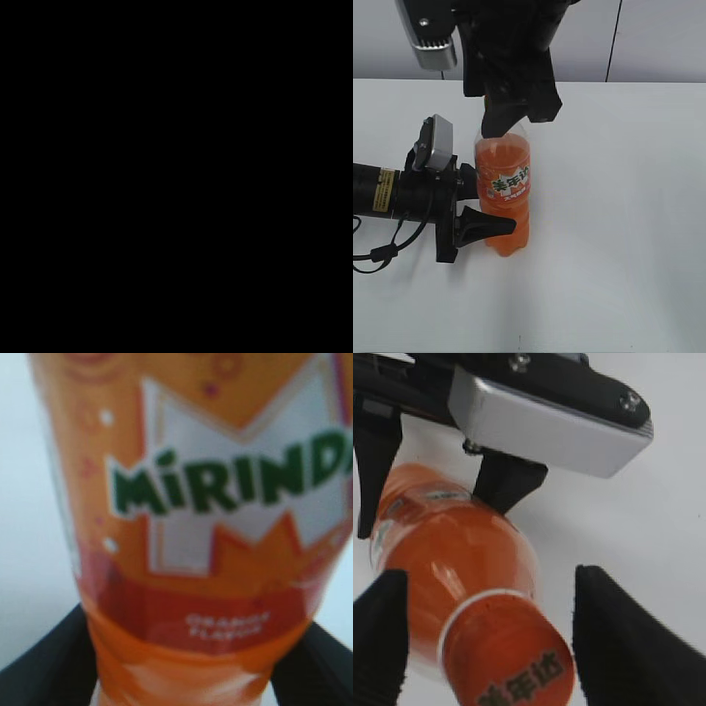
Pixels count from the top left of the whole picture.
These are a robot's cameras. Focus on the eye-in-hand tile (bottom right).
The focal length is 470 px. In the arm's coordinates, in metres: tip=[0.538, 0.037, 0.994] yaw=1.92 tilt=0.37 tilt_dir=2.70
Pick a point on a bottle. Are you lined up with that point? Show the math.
Bottle: pixel (457, 544)
Spot straight below the gripper: (494, 604)
Gap right in the picture: about -0.003 m
Gap up in the picture: about 0.010 m
Picture right, in the arm's axes = (cos(yaw), sin(yaw)) = (cos(1.92), sin(1.92)) = (-0.342, 0.940)
Picture up, in the arm's axes = (-sin(yaw), cos(yaw)) = (-0.940, -0.342)
Move = gap right * picture right + gap up * picture up = -0.003 * (-0.342, 0.940) + 0.010 * (-0.940, -0.342) = (-0.008, -0.006) m
Goal = tip + move = (0.538, 0.037) + (-0.008, -0.006) = (0.530, 0.031) m
Length of the move = sqrt((-0.008)^2 + (-0.006)^2) = 0.010 m
Lined up (within 0.02 m)? 0.010 < 0.02, so yes
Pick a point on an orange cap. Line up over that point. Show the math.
Orange cap: pixel (510, 663)
Spot straight below the gripper: (494, 604)
Gap right in the picture: about 0.000 m
Gap up in the picture: about -0.009 m
Picture right, in the arm's axes = (cos(yaw), sin(yaw)) = (cos(1.92), sin(1.92)) = (-0.342, 0.940)
Picture up, in the arm's axes = (-sin(yaw), cos(yaw)) = (-0.940, -0.342)
Move = gap right * picture right + gap up * picture up = 0.000 * (-0.342, 0.940) + (-0.009) * (-0.940, -0.342) = (0.008, 0.003) m
Goal = tip + move = (0.538, 0.037) + (0.008, 0.003) = (0.546, 0.040) m
Length of the move = sqrt(0.008^2 + 0.003^2) = 0.009 m
Already lined up (within 0.02 m)? 0.009 < 0.02, so yes
